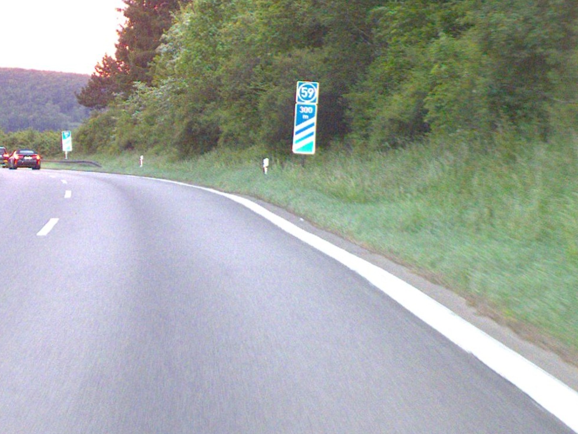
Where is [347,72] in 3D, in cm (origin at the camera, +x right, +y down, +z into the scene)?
(197, -487, 6877)

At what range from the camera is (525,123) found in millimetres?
34760

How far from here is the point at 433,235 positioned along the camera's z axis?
2427 cm

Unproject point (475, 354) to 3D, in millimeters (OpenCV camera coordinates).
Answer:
(1275, 932, 13933)

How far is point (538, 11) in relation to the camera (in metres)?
37.1

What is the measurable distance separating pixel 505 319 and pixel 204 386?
5013 mm

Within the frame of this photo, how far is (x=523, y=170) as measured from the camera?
3295 cm

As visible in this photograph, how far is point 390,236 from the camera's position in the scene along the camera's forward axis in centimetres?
2658

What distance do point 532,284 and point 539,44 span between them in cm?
2039

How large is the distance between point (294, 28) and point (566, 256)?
188ft

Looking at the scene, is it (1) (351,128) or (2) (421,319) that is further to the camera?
(1) (351,128)

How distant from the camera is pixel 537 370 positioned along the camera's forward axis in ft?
43.4

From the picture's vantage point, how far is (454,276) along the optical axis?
20476 millimetres

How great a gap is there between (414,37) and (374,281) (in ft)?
125

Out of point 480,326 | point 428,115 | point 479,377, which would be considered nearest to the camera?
point 479,377

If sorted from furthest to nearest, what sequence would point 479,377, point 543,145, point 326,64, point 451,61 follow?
point 326,64 > point 451,61 > point 543,145 > point 479,377

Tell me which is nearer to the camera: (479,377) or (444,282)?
(479,377)

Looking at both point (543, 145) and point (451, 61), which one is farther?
point (451, 61)

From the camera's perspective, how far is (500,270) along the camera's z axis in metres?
18.9

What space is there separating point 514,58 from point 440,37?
1824 centimetres

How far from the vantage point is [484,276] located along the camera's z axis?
64.6ft

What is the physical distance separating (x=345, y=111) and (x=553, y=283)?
183 ft

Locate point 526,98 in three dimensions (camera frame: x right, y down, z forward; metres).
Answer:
(4.38, -2.18, 37.60)
